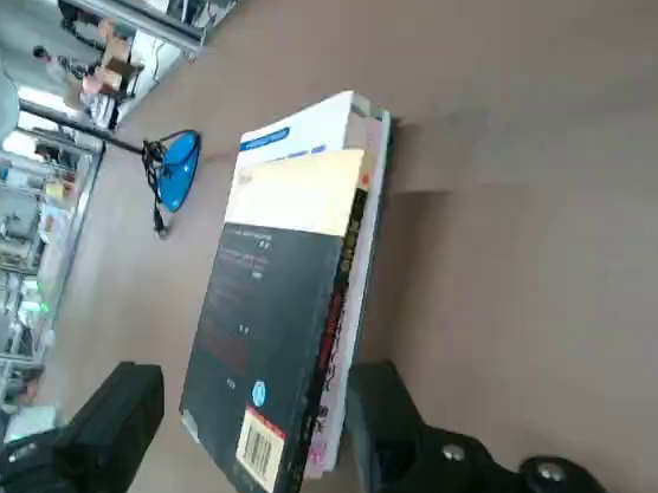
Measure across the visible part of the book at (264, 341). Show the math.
Actual size ≈ 20.7 cm
Endpoints: (230, 482), (310, 153)
Size in the image = √((310 − 230)² + (482 − 153)²) = 339 px
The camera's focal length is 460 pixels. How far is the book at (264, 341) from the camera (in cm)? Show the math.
Depth = focal length × actual size / size in the image = 460 × 20.7 / 339 = 28.1 cm
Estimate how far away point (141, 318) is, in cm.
76.9
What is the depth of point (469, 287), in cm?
23.6
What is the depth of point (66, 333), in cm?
154.2
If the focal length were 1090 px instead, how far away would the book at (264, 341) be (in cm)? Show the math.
Depth = focal length × actual size / size in the image = 1090 × 20.7 / 339 = 66.6 cm
